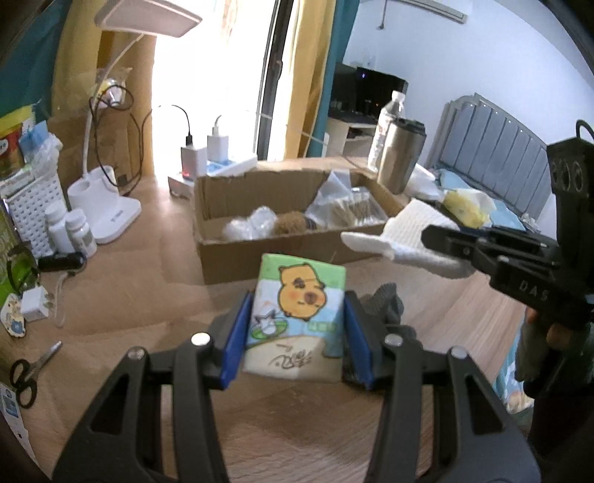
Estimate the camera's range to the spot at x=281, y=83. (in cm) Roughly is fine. 104 centimeters.
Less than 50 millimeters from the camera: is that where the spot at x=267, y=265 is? No.
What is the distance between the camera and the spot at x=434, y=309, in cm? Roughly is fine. 24 centimeters.
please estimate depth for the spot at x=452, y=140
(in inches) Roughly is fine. 63 inches.
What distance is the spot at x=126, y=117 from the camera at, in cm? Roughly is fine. 27 centimeters.
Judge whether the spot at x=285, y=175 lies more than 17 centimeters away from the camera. Yes.
